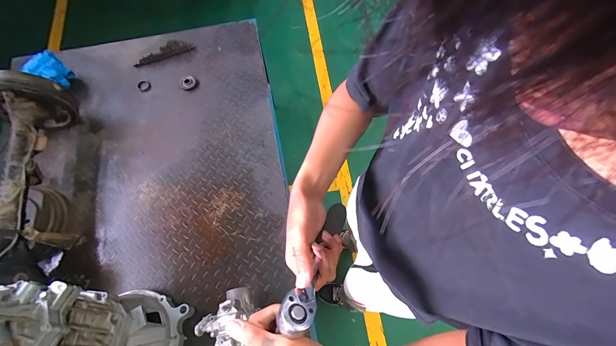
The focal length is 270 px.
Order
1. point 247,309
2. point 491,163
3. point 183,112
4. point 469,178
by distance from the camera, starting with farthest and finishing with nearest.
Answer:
point 183,112 > point 247,309 > point 469,178 > point 491,163

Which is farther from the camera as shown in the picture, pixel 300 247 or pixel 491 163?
pixel 300 247

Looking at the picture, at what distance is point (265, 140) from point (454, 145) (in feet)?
2.82

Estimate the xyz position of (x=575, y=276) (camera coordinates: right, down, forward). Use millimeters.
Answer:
(205, 80, 211)

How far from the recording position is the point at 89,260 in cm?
96.6

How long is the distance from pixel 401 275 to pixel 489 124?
301 mm

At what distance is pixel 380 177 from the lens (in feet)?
1.53

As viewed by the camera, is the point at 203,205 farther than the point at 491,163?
Yes

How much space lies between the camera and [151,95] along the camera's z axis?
118.0 cm

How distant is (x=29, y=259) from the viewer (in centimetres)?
89.4

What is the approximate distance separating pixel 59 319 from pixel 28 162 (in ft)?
2.13

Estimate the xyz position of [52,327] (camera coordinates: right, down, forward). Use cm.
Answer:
(-46.9, 28.4, 50.4)

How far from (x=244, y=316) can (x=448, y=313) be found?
0.52m

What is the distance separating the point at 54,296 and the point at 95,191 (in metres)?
0.63

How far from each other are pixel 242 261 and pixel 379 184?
0.64 metres

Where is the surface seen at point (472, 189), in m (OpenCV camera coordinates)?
(0.163, 0.017, 0.272)

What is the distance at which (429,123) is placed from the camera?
12.57 inches

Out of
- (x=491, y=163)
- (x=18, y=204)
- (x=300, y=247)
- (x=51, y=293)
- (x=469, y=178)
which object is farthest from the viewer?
(x=18, y=204)

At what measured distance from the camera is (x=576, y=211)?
199 mm

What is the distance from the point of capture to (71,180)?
104.1 centimetres

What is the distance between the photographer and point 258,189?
3.299ft

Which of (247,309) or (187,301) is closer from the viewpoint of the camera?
(247,309)

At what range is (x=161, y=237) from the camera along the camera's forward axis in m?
0.96
